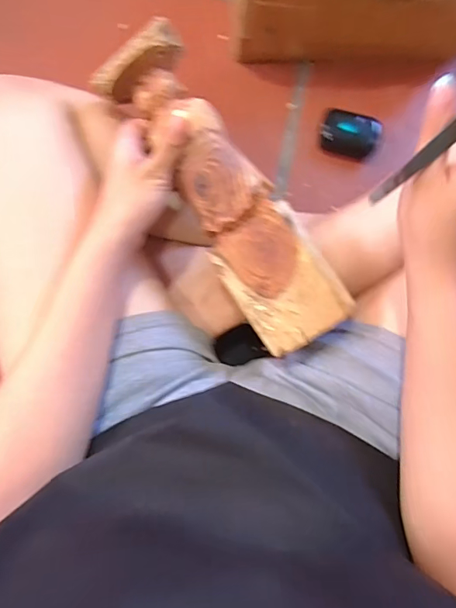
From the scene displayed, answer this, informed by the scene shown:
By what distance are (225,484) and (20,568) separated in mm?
117

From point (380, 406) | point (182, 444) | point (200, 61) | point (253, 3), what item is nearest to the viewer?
point (182, 444)

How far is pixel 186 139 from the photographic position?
370 millimetres

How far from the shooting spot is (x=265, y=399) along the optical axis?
0.35 meters

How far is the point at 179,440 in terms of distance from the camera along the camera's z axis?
11.40 inches

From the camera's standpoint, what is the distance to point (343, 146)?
59.7cm

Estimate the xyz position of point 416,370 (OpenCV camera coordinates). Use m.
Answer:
(0.139, 0.049, 0.327)

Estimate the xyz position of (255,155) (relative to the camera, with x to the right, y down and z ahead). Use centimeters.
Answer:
(3.7, -19.8, 59.1)

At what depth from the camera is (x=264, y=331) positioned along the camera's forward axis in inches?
15.43

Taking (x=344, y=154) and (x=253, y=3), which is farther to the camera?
(x=344, y=154)

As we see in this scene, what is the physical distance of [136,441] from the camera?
28.9 cm

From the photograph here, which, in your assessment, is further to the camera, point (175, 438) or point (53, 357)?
point (53, 357)

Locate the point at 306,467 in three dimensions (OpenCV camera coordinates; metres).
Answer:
(0.052, 0.109, 0.295)

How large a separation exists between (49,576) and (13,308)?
0.26 metres

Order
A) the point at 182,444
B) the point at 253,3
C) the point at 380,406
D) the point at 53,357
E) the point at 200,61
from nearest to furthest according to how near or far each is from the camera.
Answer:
the point at 182,444 → the point at 53,357 → the point at 380,406 → the point at 253,3 → the point at 200,61

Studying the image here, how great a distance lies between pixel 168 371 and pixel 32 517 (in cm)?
16.5

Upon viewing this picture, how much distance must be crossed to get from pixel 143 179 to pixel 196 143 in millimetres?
54

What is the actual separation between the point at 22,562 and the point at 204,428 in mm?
123

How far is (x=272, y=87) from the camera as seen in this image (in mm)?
611

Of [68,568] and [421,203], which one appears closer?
[68,568]

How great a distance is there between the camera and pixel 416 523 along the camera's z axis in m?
0.31

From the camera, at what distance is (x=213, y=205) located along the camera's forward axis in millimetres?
386

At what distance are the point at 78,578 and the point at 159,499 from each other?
6.6 cm
